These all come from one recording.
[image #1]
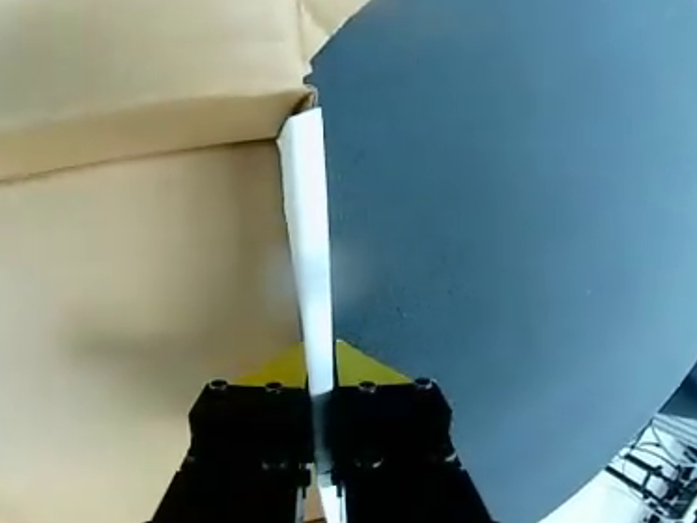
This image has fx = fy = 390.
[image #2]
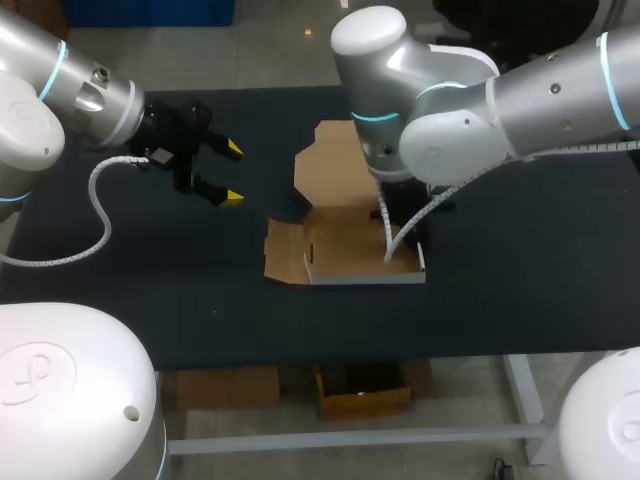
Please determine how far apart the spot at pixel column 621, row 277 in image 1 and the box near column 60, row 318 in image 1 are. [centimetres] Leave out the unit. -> 23.9
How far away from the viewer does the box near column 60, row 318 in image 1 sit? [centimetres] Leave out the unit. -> 9.0
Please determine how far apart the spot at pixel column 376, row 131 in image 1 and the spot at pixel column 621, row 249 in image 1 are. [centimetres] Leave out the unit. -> 14.8
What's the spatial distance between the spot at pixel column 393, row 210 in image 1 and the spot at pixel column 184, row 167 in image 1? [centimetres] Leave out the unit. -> 6.2
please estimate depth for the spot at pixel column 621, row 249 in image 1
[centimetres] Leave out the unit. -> 16.8
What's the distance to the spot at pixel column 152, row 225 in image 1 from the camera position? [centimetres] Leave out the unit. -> 9.5
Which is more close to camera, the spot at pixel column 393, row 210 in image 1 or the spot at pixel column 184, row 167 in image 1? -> spot at pixel column 184, row 167 in image 1
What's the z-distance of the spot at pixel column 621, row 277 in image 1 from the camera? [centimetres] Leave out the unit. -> 17.2
